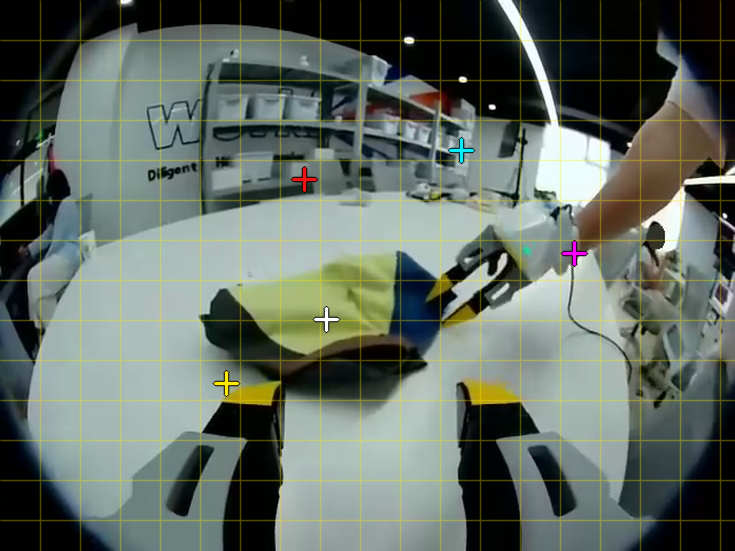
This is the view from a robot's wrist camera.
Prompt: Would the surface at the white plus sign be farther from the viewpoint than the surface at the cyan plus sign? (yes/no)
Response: No

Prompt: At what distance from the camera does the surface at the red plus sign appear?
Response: 209.8cm

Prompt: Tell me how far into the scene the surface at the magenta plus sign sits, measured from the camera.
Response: 17.7cm

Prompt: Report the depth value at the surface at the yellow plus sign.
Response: 19.4cm

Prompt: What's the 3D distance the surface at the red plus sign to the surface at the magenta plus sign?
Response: 226.4cm

